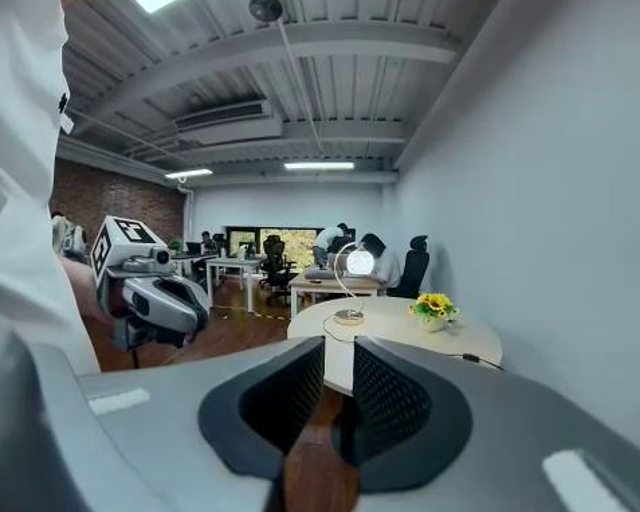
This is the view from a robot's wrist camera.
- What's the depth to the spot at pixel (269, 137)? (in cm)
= 269
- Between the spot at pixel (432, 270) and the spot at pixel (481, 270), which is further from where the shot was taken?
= spot at pixel (432, 270)
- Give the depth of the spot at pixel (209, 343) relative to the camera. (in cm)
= 201
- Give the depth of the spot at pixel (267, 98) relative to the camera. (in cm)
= 211
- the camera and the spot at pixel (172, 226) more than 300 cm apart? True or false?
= True.
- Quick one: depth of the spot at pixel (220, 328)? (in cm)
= 235
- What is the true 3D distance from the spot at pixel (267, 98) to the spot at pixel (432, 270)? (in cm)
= 297
